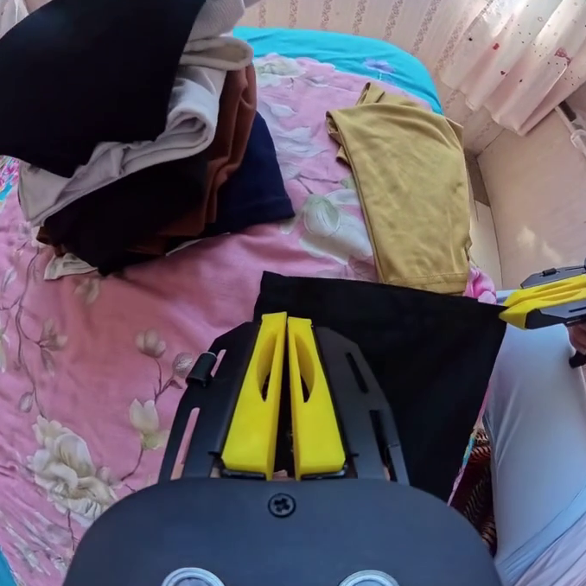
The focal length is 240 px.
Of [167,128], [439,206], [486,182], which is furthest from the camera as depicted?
[486,182]

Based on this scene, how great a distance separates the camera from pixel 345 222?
11.09 inches

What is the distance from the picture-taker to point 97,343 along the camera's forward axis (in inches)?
9.03

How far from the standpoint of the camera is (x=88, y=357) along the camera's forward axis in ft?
0.74

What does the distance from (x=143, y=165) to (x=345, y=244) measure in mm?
215

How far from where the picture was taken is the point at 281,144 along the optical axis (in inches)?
12.29

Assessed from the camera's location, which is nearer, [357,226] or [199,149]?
[199,149]

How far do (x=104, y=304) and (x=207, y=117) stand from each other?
23.5 centimetres

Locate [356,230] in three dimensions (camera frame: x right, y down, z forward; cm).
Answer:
(7.5, -7.5, 27.9)

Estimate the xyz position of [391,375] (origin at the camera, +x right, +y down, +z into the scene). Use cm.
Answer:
(10.2, 8.4, 23.1)

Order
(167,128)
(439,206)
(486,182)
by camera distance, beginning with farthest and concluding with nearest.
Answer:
(486,182) > (439,206) > (167,128)

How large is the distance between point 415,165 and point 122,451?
0.52m

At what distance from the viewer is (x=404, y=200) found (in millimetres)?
281

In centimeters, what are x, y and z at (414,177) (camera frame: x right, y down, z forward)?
(16.4, -16.0, 29.0)

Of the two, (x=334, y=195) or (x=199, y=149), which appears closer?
(x=199, y=149)

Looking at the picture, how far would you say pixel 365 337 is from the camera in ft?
0.77

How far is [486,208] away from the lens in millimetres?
1185

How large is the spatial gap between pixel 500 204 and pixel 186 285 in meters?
1.73

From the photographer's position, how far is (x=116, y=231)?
200 millimetres

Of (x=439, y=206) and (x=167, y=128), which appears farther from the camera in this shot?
(x=439, y=206)

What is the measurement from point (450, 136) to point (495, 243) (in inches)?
48.14

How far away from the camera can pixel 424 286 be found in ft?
0.80

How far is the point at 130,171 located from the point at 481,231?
62.22 inches
